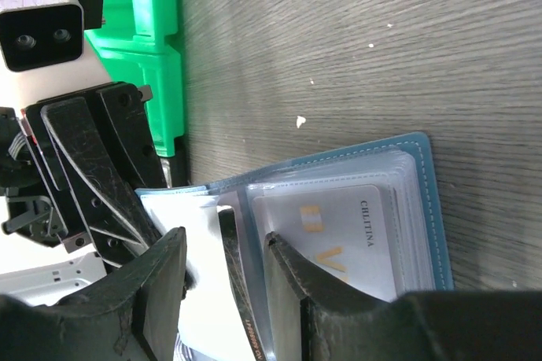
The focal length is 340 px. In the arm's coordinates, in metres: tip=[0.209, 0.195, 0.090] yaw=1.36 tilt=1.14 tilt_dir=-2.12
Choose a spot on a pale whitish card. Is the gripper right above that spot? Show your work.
Pale whitish card: at (329, 220)
Where the gripper would land: (230, 232)
Gap right in the picture ≈ 0.026 m
Gap up in the picture ≈ 0.015 m
Picture right, in the arm's axes = (cos(yaw), sin(yaw)) = (cos(1.36), sin(1.36)) = (0.209, 0.978)
Picture up, in the arm's axes = (-sin(yaw), cos(yaw)) = (-0.978, 0.209)
Move = gap right × picture right + gap up × picture up = 0.026 × (0.209, 0.978) + 0.015 × (-0.978, 0.209) = (-0.009, 0.029) m
New position = tip + move = (0.209, 0.195) + (-0.009, 0.029) = (0.200, 0.224) m
Length of the move = √((-0.009)² + 0.029²) = 0.030 m
Lined up (within 0.02 m)? 0.030 ≥ 0.02, so no
